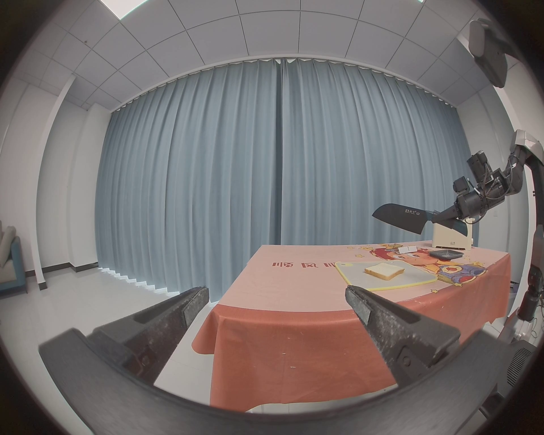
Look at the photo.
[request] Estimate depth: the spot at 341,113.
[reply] about 1.22 m
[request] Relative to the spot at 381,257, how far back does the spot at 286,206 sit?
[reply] about 0.75 m
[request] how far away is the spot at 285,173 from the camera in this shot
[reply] about 1.23 m
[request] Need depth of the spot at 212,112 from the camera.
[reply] about 1.32 m
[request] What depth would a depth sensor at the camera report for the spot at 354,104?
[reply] about 1.22 m
